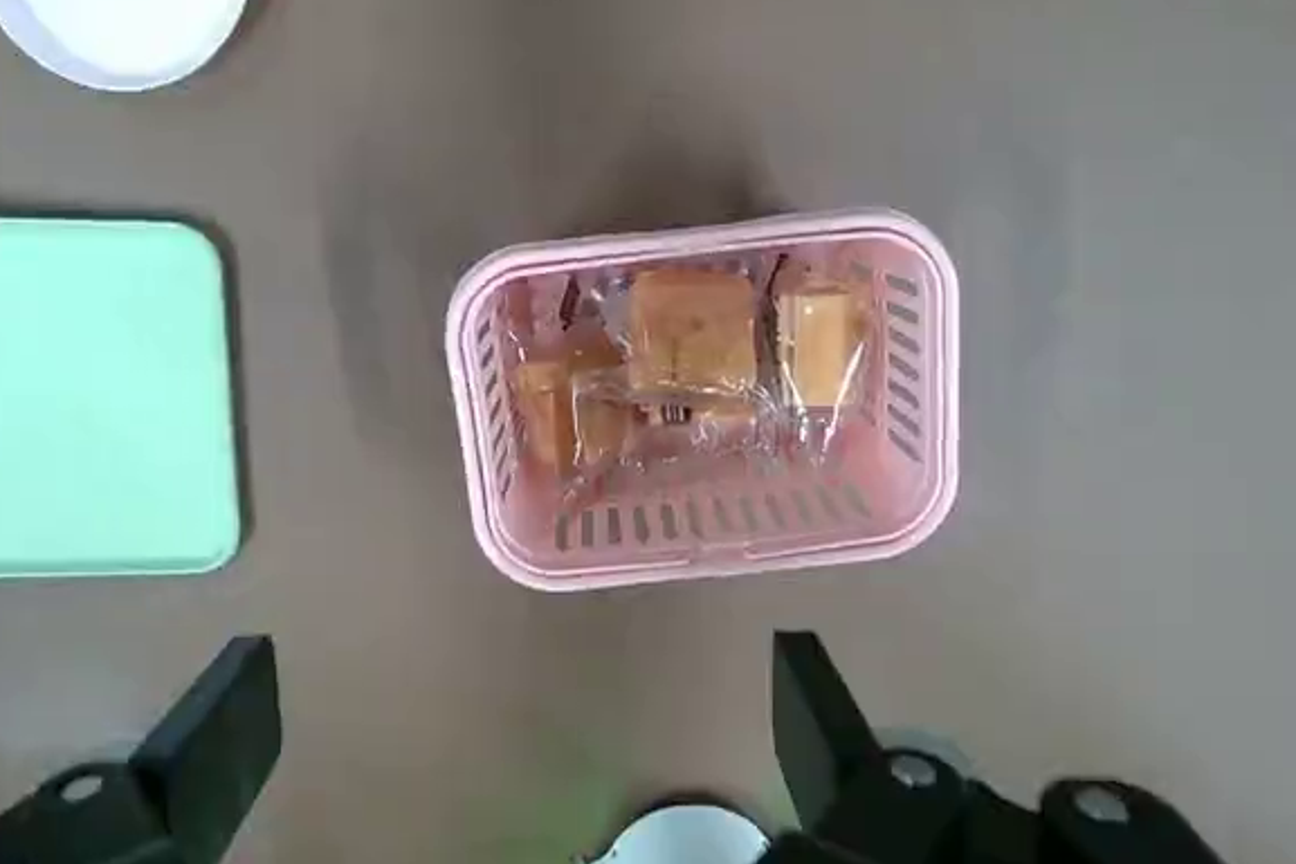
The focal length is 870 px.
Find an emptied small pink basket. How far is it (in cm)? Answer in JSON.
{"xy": [773, 512], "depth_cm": 53.4}
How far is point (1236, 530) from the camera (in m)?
0.644
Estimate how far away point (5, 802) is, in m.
0.722
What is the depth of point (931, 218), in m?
0.596
